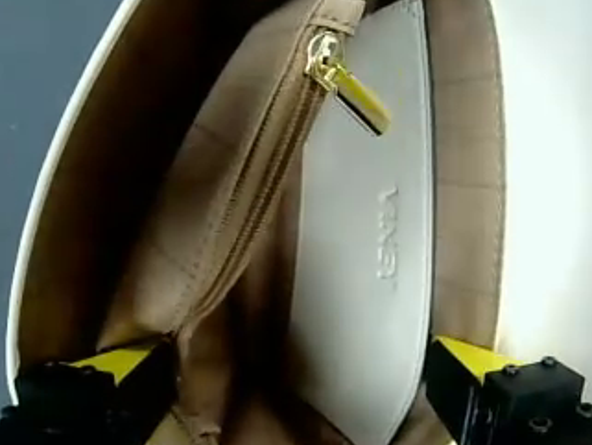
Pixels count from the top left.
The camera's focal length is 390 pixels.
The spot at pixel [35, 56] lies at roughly 17.0 cm from the camera.
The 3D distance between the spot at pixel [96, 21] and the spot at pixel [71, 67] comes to 2.9 cm.
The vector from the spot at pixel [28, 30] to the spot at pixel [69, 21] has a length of 2.9 cm.
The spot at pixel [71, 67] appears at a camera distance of 17.3 cm.
